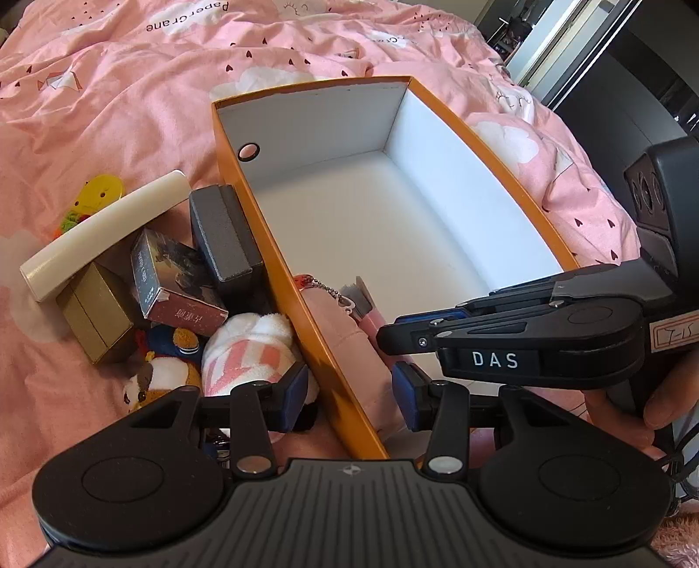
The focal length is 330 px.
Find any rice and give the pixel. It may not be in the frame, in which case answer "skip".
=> skip
Find any box wall. Give the pixel, then the depth in mm. It may not be in the frame, in which case answer "skip".
=> [280, 262], 179 mm
